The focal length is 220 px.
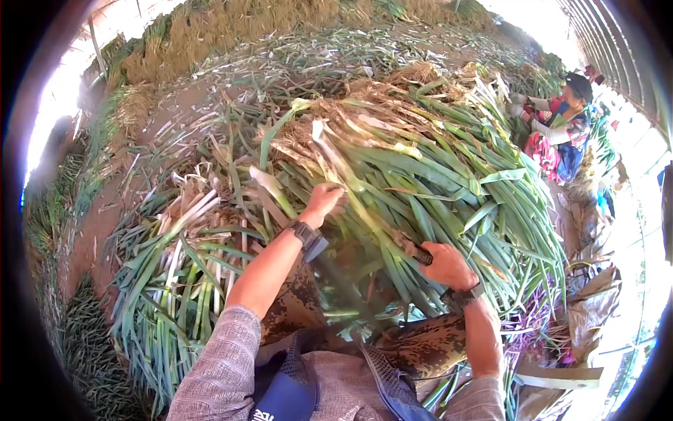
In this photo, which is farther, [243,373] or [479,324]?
[479,324]

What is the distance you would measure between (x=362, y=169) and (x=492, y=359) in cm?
58.2

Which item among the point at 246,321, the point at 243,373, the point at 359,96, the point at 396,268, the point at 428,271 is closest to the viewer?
the point at 243,373

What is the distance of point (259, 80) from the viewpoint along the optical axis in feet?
4.331

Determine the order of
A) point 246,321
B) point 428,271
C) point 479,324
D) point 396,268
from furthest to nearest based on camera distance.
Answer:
point 396,268 → point 428,271 → point 479,324 → point 246,321

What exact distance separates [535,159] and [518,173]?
0.796m

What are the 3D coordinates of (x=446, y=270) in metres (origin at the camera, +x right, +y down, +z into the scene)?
(0.193, 0.114, 0.401)

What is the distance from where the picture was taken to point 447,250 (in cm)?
42.2

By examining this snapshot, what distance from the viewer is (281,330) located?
459mm

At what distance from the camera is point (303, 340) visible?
1.262 feet

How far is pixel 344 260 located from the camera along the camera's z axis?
0.623 metres

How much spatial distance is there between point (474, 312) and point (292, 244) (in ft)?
1.275

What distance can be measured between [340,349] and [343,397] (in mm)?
190

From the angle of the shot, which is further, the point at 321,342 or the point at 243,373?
the point at 321,342

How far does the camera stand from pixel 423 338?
426mm

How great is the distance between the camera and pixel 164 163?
1.001 m

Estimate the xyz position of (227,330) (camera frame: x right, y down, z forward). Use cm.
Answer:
(-16.5, 15.5, 22.2)

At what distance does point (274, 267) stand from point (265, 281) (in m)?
0.032

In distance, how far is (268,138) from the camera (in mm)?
689

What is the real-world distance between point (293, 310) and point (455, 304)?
14.90 inches

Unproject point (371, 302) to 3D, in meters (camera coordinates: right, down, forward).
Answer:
(0.057, 0.250, 0.571)

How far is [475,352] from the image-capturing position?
308 mm

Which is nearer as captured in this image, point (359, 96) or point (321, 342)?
point (321, 342)
